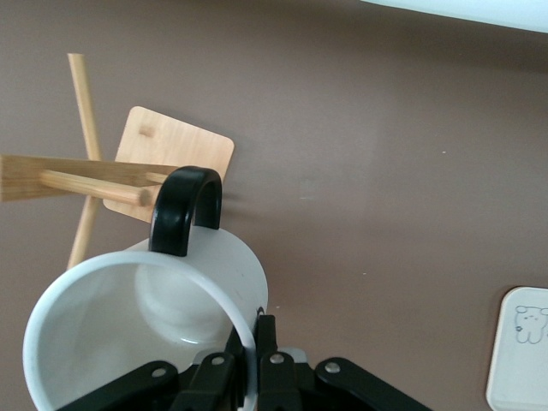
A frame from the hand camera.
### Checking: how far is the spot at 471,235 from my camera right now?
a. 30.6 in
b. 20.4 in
b. 20.4 in

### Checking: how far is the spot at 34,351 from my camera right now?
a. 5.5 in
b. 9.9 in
a. 5.5 in

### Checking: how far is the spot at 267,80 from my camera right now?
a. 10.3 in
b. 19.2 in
b. 19.2 in

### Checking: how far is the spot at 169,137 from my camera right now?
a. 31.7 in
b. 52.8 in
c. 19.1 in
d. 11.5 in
c. 19.1 in

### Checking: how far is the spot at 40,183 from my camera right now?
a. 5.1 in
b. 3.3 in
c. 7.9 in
c. 7.9 in

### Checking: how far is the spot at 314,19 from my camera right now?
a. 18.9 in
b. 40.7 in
a. 18.9 in

